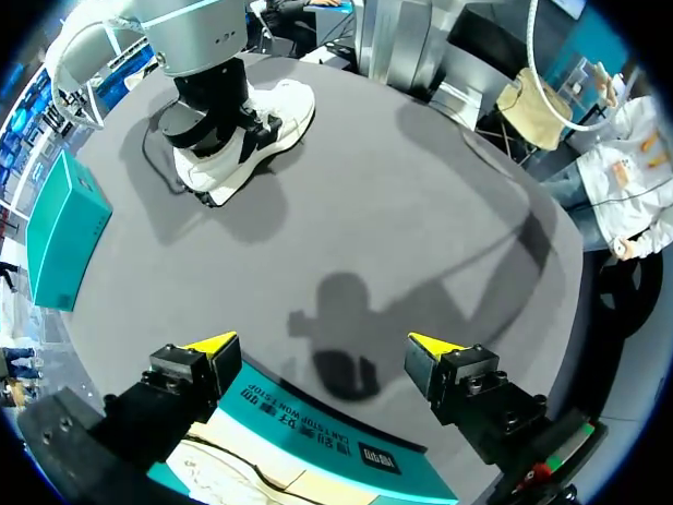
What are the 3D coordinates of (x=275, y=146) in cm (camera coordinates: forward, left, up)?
(35.1, 10.2, 17.8)

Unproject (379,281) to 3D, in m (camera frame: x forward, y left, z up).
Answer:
(0.318, -0.060, -0.041)

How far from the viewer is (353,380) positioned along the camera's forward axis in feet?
0.923

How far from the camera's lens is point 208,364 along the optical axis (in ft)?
0.234

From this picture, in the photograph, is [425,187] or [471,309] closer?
[471,309]

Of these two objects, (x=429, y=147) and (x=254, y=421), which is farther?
(x=429, y=147)

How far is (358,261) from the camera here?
32.5 cm

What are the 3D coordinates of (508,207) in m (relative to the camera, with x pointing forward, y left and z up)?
(0.361, -0.344, 0.090)

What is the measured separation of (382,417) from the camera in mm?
266

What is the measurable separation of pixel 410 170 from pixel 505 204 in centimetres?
21.3

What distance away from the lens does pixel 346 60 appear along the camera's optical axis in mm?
788

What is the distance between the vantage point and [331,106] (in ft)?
1.333

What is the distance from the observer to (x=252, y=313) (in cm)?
30.1

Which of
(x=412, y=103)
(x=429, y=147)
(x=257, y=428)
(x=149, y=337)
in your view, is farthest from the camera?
(x=412, y=103)

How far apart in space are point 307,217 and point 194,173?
7.40 inches

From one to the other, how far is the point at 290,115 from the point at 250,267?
260 millimetres

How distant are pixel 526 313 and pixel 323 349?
0.371m

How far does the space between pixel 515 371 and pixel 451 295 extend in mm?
215

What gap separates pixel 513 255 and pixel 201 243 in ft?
1.784

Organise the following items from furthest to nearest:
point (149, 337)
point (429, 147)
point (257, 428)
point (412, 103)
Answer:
point (412, 103) → point (429, 147) → point (149, 337) → point (257, 428)

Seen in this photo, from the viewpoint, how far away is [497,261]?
1.090ft

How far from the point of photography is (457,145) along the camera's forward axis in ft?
1.287

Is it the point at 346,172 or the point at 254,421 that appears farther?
the point at 346,172
